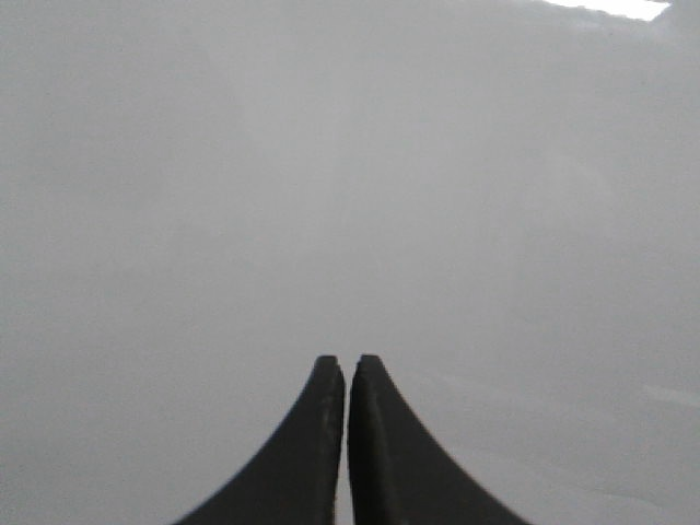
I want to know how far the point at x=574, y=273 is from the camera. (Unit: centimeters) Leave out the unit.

29.4

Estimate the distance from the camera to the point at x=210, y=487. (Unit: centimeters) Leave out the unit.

29.8

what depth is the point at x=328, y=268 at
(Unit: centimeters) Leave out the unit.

29.3

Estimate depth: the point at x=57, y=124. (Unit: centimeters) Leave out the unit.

30.2

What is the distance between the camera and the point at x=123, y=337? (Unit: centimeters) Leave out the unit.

29.8

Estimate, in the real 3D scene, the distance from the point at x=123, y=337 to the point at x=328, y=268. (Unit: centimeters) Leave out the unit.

11.9

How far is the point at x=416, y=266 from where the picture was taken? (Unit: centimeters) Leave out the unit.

29.2

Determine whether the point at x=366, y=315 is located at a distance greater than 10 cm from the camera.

yes

